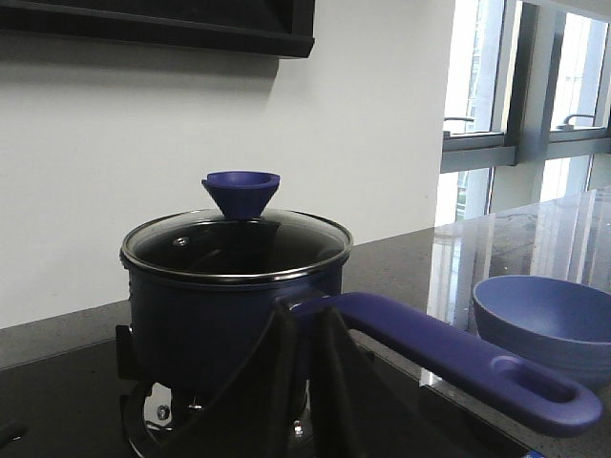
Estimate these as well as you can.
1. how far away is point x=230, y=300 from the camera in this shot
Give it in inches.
about 11.3 inches
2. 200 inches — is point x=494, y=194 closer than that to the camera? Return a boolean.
true
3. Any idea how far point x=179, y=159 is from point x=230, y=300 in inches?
about 13.5 inches
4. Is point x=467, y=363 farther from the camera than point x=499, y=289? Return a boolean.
false
